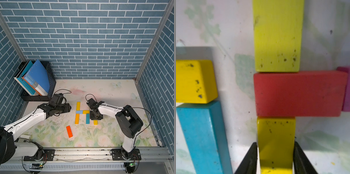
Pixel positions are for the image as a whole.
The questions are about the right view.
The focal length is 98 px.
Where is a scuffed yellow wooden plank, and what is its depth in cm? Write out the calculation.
Location: (275, 132)
Opposite edges: (257, 145), (294, 145)
Size in pixels = 294 - 257 = 37 px
Real size ~ 2.9 cm
Depth = focal length * real size / size in pixels = 98 * 2.9 / 37 = 7.7 cm
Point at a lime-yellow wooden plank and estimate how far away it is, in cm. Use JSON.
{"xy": [277, 34], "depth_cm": 5.8}
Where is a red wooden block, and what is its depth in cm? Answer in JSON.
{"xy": [299, 94], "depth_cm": 6.7}
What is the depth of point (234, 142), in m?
0.10
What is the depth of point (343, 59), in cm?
7.2
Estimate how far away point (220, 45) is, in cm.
7.5
